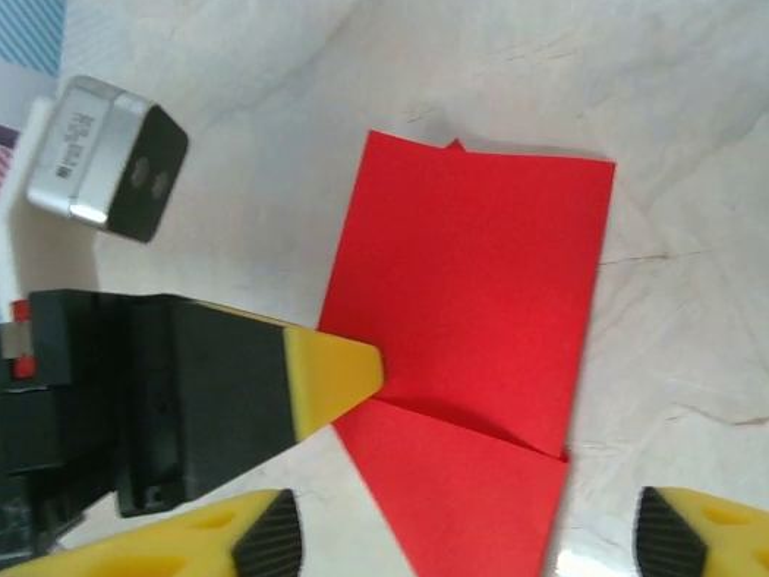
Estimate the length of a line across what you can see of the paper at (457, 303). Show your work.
Physical size ≈ 16.3 cm
Opposite edges: (414, 571), (481, 154)
Size in the image = √((481 − 414)² + (571 − 154)²) = 422 px
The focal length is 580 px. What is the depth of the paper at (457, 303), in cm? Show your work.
Depth = focal length × physical size / size in the image = 580 × 16.3 / 422 = 22.4 cm
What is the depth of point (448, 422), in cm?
21.5
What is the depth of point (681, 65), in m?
0.18
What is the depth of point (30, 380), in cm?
14.3
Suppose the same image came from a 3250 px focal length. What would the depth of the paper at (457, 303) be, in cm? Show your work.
Depth = focal length × physical size / size in the image = 3250 × 16.3 / 422 = 125.5 cm
